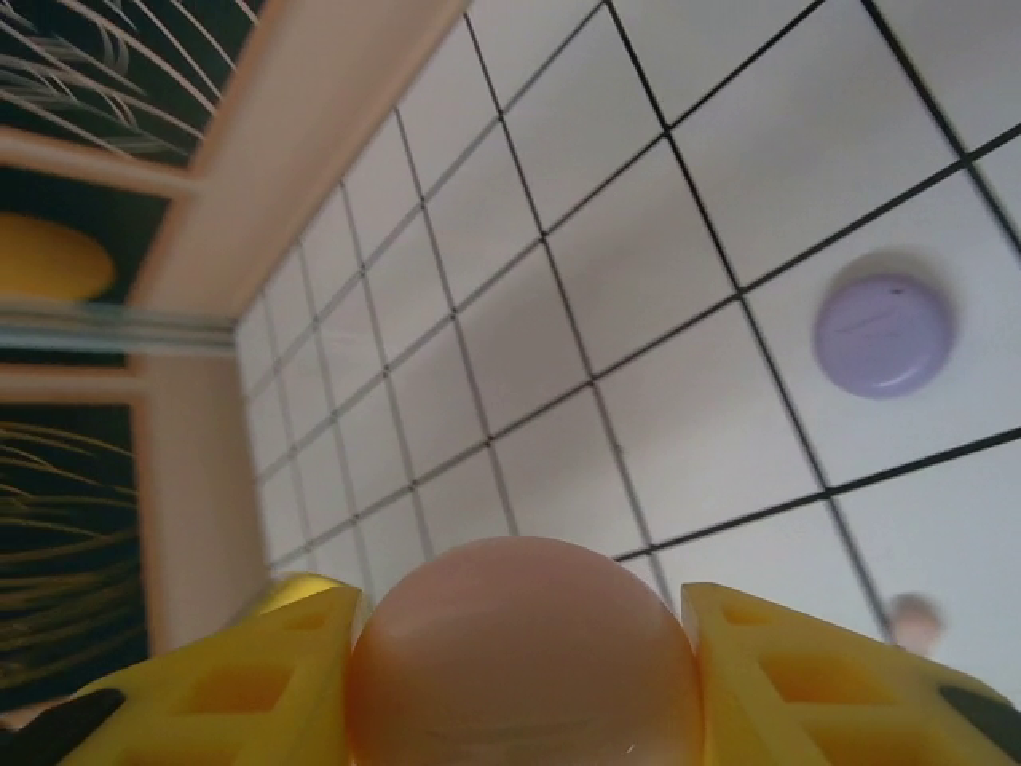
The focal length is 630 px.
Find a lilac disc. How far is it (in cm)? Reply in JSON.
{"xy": [884, 327], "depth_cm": 23.9}
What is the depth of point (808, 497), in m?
0.28
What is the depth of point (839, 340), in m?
0.25
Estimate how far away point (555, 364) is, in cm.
39.1
